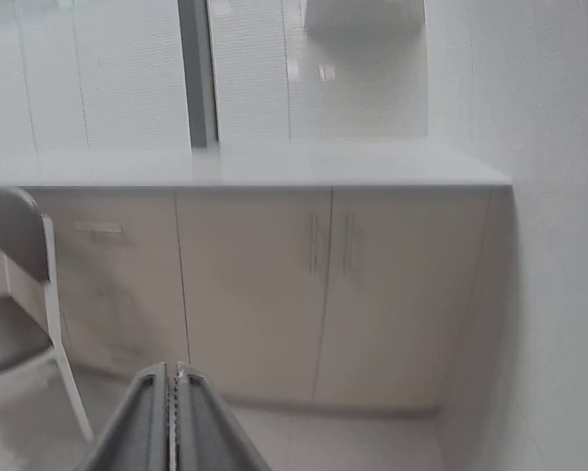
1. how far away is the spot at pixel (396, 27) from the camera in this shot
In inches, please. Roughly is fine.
45 in
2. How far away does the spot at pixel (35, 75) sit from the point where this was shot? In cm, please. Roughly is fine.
117 cm
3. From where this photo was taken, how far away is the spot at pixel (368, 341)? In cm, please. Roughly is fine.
98 cm
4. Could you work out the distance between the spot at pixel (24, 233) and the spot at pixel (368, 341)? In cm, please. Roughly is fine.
94 cm
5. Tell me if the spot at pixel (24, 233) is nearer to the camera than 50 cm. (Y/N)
N
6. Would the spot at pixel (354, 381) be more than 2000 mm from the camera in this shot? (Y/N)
N
